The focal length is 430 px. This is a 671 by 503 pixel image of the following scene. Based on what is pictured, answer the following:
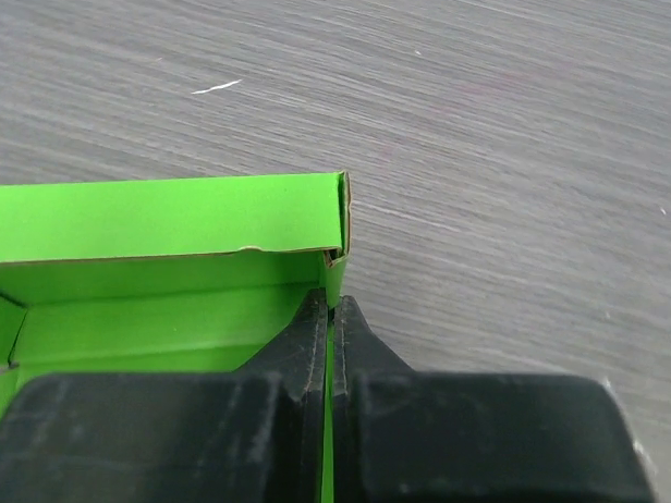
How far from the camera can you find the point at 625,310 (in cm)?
18.9

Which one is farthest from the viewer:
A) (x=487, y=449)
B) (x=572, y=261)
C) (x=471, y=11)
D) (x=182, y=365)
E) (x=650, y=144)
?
(x=471, y=11)

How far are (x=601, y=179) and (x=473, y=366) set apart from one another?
0.124 meters

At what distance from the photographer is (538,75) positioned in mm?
241

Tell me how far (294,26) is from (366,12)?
0.146ft

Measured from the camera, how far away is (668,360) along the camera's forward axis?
0.595ft

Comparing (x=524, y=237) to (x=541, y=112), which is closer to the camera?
(x=524, y=237)

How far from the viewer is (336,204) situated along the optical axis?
0.356ft

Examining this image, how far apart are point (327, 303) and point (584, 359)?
0.121 meters

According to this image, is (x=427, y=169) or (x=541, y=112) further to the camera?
(x=541, y=112)

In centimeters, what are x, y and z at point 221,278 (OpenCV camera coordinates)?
(-4.3, 1.0, 16.2)

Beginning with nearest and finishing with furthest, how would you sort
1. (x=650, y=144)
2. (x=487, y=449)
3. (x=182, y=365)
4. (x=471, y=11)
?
(x=487, y=449), (x=182, y=365), (x=650, y=144), (x=471, y=11)

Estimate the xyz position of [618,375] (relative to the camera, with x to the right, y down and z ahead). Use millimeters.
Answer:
(119, 52, 177)

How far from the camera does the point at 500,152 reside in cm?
21.7

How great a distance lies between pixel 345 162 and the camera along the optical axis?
206 millimetres

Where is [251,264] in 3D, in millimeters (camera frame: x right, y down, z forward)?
(-30, 5, 154)

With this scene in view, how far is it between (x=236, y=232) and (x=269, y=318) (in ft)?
0.238

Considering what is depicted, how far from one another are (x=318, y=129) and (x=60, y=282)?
13.0cm

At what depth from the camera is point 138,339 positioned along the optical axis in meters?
0.162

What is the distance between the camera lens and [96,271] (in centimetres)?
14.4

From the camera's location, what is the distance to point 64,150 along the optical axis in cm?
19.6

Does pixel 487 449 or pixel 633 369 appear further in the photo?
pixel 633 369

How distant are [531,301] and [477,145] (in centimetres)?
8.3
